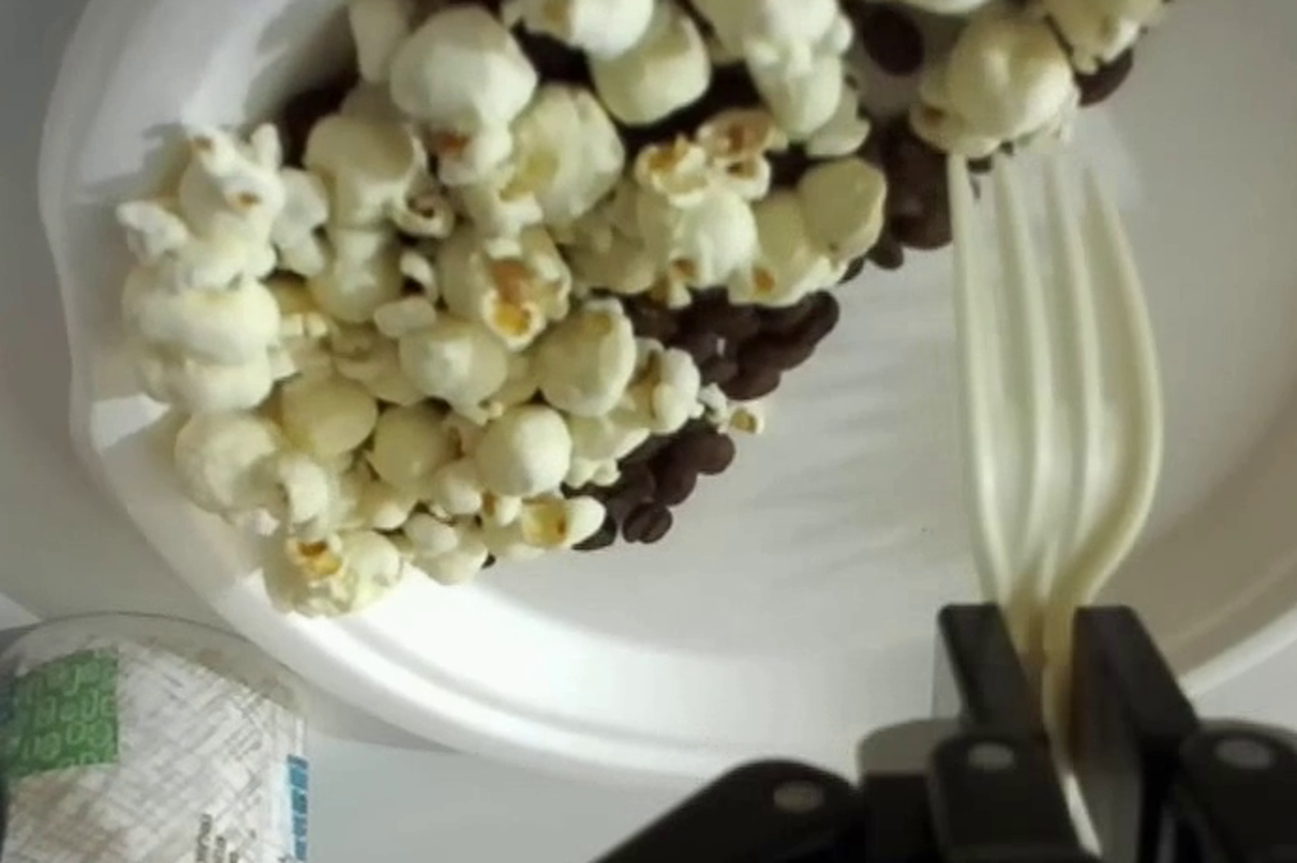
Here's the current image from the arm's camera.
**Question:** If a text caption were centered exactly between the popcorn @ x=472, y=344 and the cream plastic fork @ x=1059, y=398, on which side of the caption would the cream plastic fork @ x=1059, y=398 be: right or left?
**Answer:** Right.

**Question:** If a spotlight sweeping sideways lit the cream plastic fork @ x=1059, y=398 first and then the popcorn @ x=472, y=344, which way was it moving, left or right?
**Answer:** Left.

